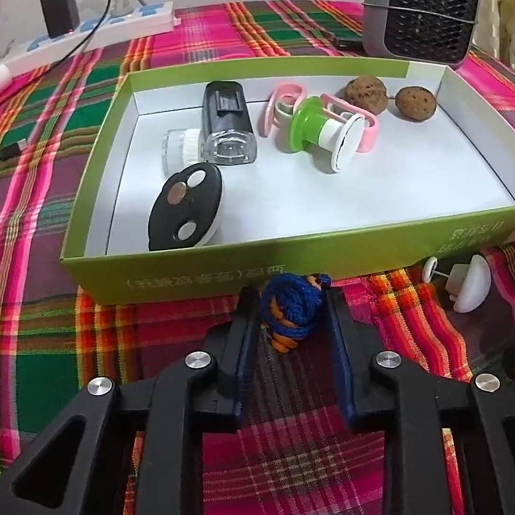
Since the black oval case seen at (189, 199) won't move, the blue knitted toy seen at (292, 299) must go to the left in the image to meet it.
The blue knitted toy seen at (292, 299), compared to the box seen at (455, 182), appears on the left side in the image.
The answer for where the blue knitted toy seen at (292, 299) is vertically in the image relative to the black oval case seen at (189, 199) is down.
